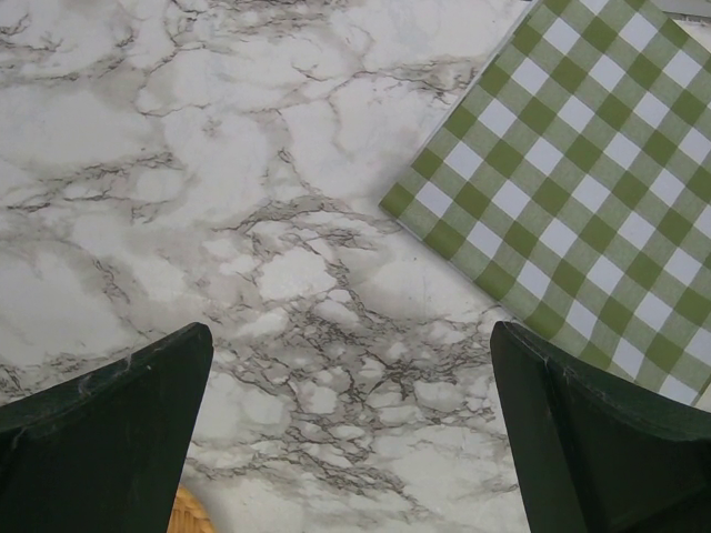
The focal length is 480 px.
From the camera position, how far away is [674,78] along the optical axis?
40.6 centimetres

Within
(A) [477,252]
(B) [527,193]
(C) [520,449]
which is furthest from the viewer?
(B) [527,193]

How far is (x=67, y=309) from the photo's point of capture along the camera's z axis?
36.6 centimetres

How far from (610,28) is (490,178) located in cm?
17.5

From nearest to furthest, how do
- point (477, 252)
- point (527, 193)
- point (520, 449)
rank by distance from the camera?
1. point (520, 449)
2. point (477, 252)
3. point (527, 193)

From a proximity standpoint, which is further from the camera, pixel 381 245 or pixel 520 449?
pixel 381 245

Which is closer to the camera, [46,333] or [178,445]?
[178,445]

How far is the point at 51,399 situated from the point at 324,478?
310 millimetres

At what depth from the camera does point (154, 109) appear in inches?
15.07

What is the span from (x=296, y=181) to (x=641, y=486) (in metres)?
0.343

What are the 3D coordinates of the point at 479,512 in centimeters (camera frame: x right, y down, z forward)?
(9.7, 19.3, 36.9)

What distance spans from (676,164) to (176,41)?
1.403ft

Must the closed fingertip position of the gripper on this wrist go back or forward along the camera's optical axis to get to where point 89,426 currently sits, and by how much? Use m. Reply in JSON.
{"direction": "back", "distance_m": 0.064}

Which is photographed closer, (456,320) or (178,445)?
(178,445)

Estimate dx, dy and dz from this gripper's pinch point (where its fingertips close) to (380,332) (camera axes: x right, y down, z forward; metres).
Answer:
(0.020, 0.031, 0.228)

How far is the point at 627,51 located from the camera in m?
0.405

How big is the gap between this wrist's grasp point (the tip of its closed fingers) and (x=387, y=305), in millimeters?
231

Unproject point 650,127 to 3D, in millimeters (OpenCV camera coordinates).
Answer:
(254, -120, 401)

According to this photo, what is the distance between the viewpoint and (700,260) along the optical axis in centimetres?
39.1

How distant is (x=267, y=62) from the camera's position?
1.282ft

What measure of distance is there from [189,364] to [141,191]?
28.5cm

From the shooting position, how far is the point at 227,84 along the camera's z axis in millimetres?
388

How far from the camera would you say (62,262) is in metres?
0.369

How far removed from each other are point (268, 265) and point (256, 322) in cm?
4.4

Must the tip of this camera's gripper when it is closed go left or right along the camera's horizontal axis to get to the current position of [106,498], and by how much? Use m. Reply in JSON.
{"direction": "left", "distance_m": 0.046}

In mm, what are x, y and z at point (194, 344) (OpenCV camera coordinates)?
(-44, 22, 135)

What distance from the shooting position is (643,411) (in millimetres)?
77
